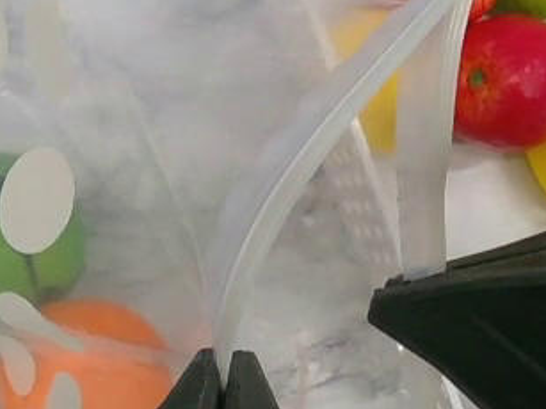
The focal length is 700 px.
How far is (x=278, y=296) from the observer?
0.407m

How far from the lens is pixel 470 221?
438 mm

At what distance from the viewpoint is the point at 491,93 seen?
0.370 m

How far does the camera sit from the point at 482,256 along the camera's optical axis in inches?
8.07

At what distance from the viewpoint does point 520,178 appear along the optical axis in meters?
0.448

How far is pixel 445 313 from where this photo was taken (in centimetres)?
20.3

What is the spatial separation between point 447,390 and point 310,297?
10.3 centimetres

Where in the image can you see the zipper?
(308, 152)

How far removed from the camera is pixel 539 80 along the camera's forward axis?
0.369 metres

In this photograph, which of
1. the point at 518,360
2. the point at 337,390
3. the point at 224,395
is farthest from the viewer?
the point at 337,390

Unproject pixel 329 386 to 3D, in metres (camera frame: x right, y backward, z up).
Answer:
(0.034, -0.414, -0.110)

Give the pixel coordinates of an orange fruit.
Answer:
[86, 383]

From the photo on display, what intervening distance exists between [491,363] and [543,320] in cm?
2.4

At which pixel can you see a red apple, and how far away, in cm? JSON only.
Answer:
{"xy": [514, 79], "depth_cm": 36.6}

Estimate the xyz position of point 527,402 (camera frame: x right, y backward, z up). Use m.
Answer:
(0.071, -0.190, -0.055)

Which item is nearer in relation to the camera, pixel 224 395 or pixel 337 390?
pixel 224 395

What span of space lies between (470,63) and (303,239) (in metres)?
0.133

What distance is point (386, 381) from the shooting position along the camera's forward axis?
42.4cm

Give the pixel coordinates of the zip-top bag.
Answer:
(95, 143)
